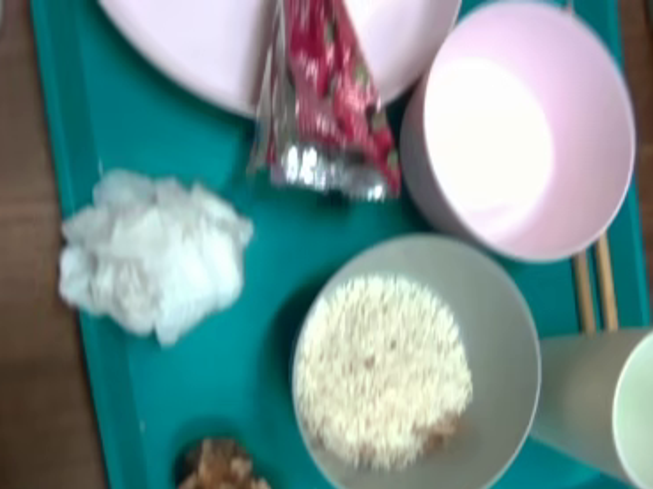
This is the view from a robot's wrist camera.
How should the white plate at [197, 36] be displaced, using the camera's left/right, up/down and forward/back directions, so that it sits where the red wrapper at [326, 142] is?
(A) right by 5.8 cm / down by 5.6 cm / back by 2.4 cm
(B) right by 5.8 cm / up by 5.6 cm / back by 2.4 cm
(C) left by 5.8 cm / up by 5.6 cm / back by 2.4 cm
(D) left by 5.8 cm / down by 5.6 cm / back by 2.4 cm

(A)

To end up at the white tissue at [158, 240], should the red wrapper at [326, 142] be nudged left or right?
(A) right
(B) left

(B)

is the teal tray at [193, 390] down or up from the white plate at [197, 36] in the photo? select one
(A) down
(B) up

(A)

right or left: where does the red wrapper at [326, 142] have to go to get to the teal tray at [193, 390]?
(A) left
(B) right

(A)

